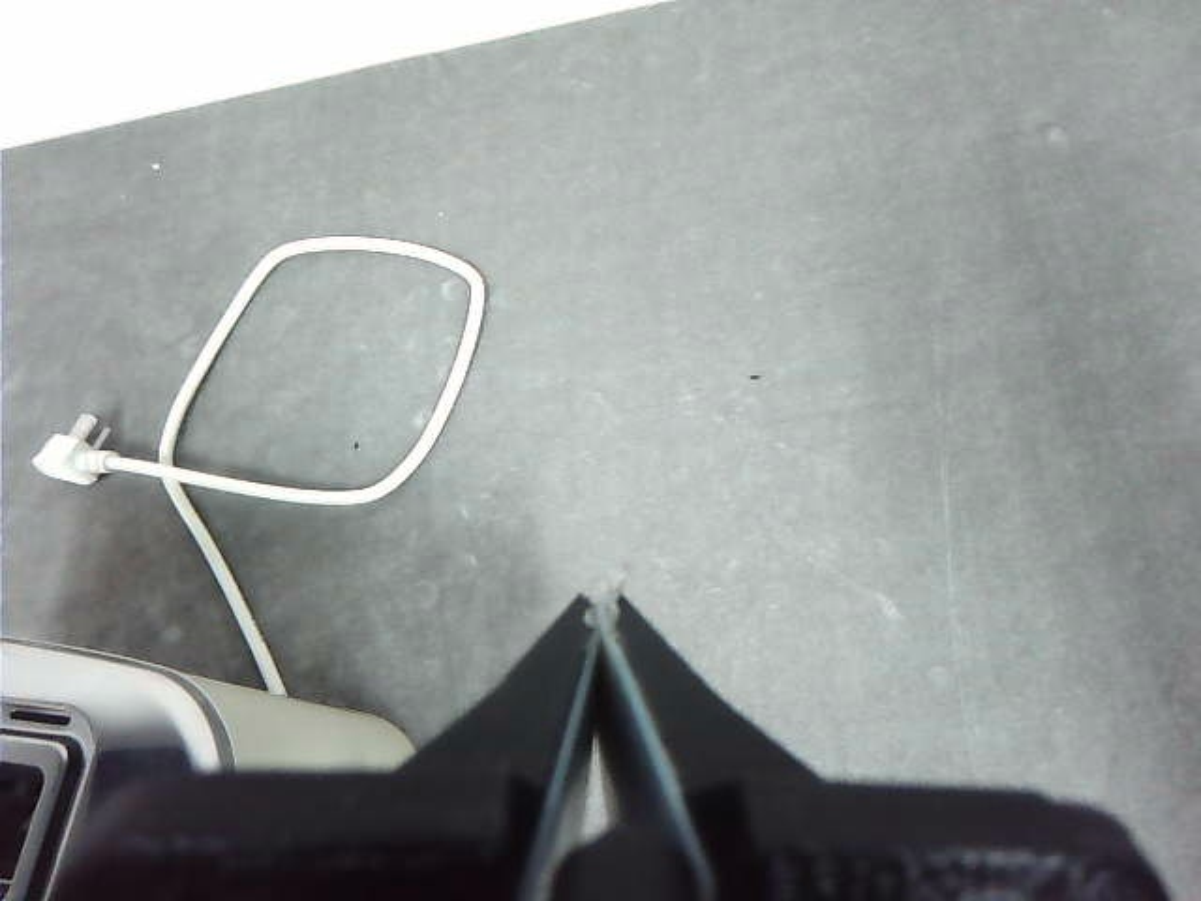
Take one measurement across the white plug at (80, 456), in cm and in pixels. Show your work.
Physical size ≈ 3.1 cm
Edges: (58, 434), (98, 474)
Size in the image = √((98 - 58)² + (474 - 434)²) = 57 px
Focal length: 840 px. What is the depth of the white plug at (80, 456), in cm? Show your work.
Distance = focal length · physical size / size in the image = 840 · 3.1 / 57 = 45.7 cm
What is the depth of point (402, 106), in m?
0.564
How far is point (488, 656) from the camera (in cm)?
41.4
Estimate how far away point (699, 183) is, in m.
0.498
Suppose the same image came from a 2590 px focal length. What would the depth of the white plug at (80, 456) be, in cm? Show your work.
Distance = focal length · physical size / size in the image = 2590 · 3.1 / 57 = 140.9 cm
